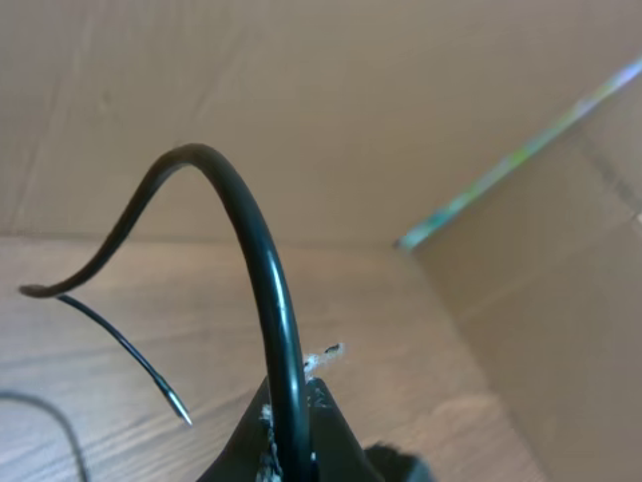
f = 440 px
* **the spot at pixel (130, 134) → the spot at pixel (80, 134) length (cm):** 5.0
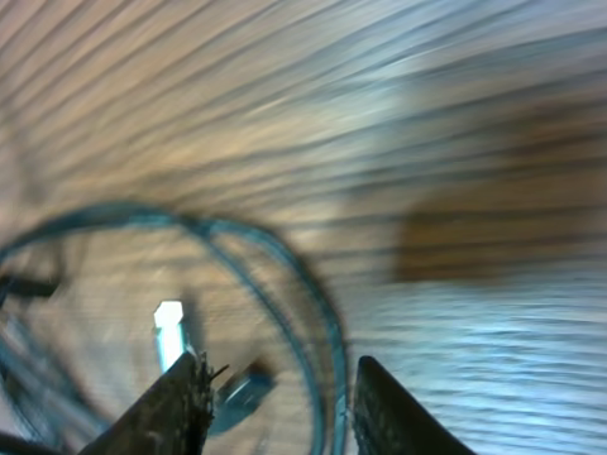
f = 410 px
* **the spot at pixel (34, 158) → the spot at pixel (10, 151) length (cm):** 1.5
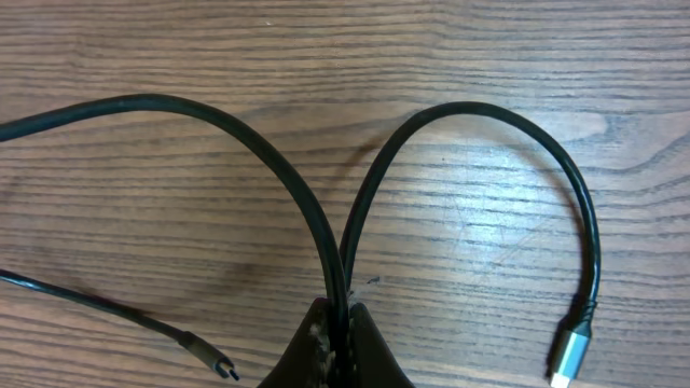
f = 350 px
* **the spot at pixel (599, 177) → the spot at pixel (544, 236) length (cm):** 3.6
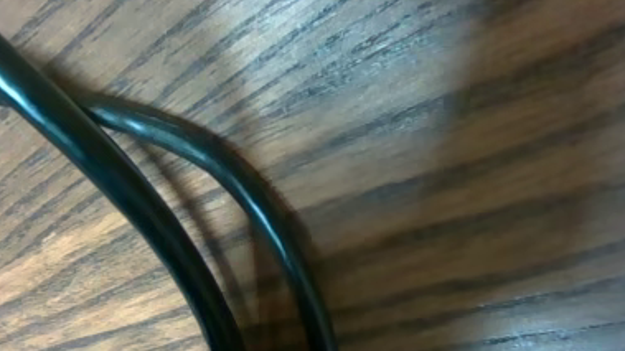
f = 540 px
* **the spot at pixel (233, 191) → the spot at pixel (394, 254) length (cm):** 2.7
